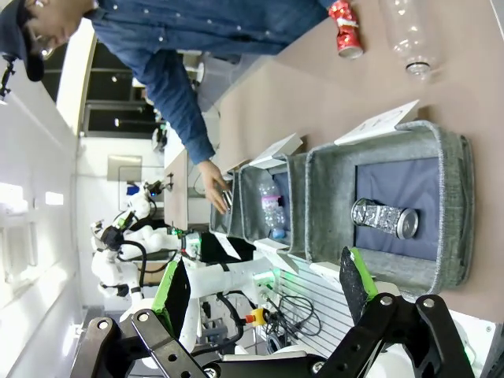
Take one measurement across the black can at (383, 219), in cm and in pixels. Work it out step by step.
Actual span ≈ 4.2 cm
Edge pixels: (381, 231), (387, 205)
Span in the image = √((387 - 381)² + (231 - 205)²) = 27 px
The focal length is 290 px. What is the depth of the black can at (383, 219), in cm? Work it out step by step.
Depth = focal length · actual span / span in the image = 290 · 4.2 / 27 = 45.1 cm
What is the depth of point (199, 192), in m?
2.628
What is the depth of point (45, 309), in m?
2.806
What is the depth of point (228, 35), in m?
0.711
